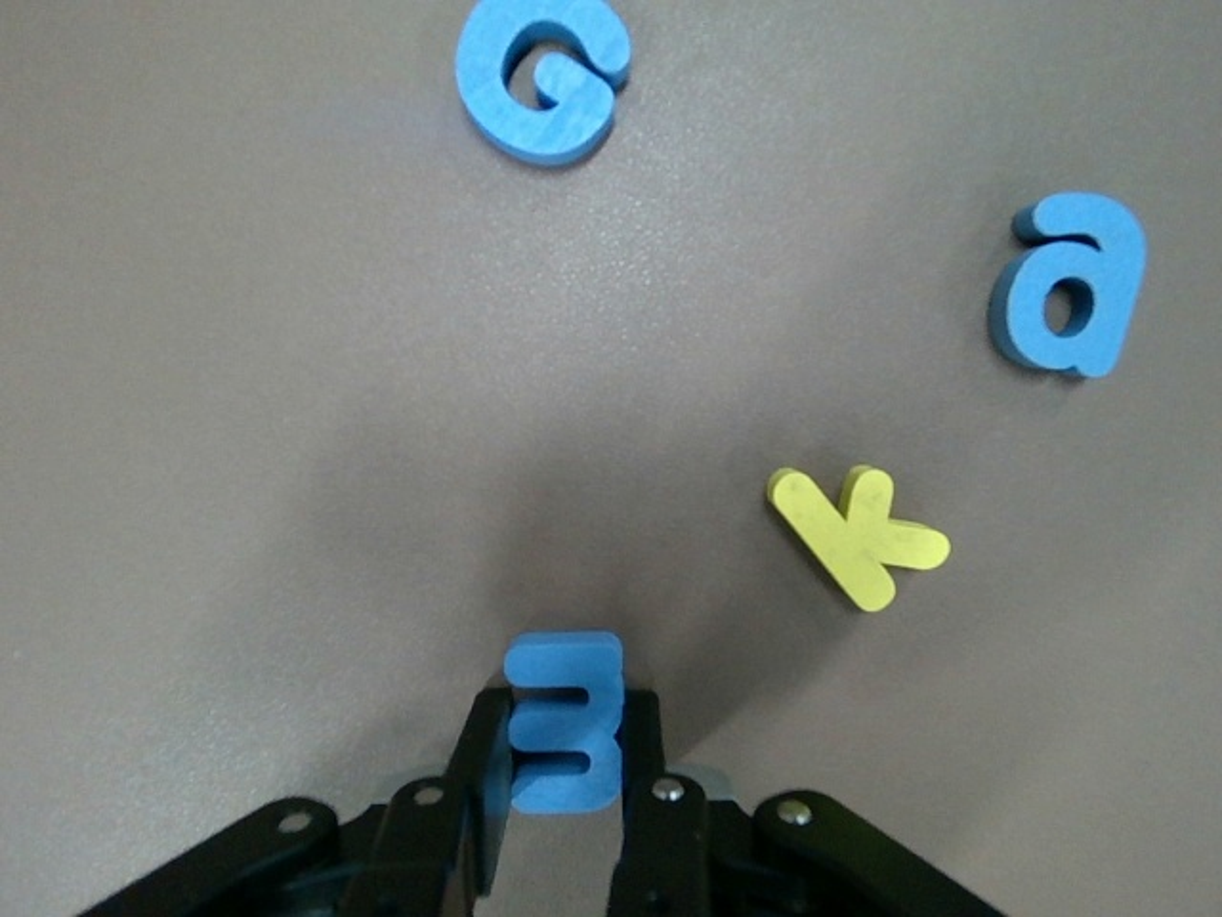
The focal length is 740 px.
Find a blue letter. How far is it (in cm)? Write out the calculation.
Pixel: (1093, 243)
Edges: (1044, 367), (1093, 196)
Apparent span = √((1093 - 1044)² + (367 - 196)²) = 178 px
True span ≈ 3.2 cm
Distance = focal length × true span / apparent span = 740 × 3.2 / 178 = 13.3 cm
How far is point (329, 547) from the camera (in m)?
0.153
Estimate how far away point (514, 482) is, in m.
0.152
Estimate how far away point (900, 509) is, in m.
0.152
